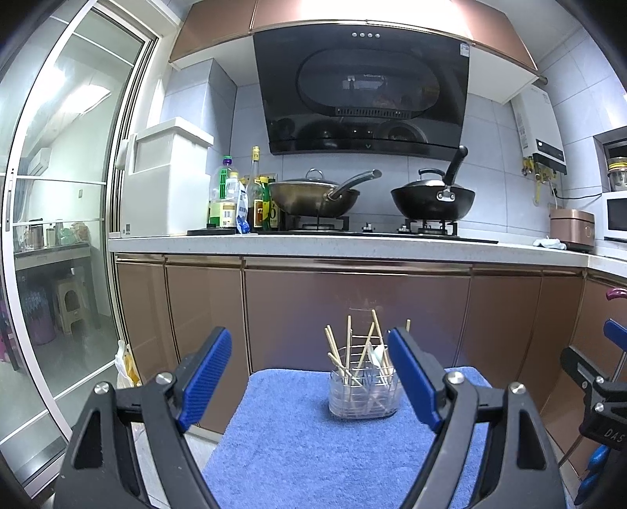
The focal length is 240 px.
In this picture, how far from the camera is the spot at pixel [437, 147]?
About 0.887m
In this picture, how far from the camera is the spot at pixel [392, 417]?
About 0.388m
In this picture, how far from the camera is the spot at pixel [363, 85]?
About 0.665m
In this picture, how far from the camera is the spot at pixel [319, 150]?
About 0.996m
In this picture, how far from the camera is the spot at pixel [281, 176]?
About 1.079m
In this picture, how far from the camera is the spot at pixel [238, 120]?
About 1.065m
